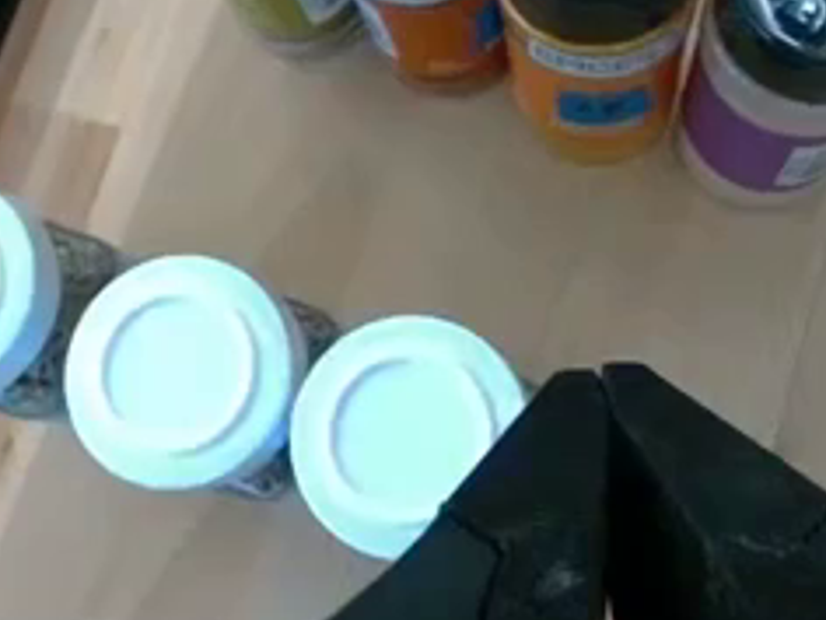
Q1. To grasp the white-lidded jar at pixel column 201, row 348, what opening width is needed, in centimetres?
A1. approximately 4.3 cm

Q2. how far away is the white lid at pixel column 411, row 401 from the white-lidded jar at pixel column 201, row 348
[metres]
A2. approximately 0.042 m

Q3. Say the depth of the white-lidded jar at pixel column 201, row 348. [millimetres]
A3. approximately 216 mm

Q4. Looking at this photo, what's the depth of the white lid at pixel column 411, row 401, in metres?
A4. approximately 0.211 m

